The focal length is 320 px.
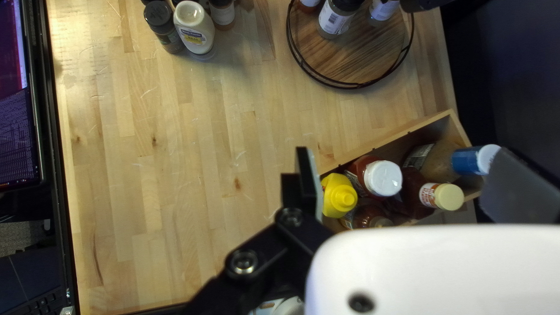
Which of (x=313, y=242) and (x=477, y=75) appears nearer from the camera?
(x=313, y=242)

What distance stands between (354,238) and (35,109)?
0.652 meters

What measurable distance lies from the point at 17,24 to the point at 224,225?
0.519 meters

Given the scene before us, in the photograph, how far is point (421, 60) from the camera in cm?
64.7

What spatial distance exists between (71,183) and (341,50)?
55.6cm

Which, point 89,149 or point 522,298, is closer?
point 522,298

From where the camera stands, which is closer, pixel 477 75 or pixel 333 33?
pixel 333 33

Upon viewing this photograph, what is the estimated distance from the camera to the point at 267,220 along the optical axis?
0.597 meters

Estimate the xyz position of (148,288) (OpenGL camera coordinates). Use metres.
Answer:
(-0.237, -0.237, -0.567)

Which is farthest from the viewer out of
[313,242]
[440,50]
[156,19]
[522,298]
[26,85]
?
[440,50]

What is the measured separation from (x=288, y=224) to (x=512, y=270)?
0.207 feet

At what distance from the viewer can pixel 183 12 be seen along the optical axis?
465mm

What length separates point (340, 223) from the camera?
56.0cm

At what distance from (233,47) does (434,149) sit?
404 mm

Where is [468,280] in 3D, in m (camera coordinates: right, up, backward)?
(0.043, -0.028, -0.073)

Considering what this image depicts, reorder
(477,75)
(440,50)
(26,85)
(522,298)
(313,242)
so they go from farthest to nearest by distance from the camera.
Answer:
(477,75) → (440,50) → (26,85) → (313,242) → (522,298)

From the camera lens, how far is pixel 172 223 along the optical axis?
577mm

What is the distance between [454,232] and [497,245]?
0.034ft

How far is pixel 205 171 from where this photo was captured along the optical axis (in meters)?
0.588

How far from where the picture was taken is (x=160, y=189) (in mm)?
578

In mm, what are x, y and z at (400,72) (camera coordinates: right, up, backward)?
(241, 172, -641)

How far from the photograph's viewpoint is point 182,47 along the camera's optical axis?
580 mm

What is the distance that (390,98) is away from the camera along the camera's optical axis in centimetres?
63.5
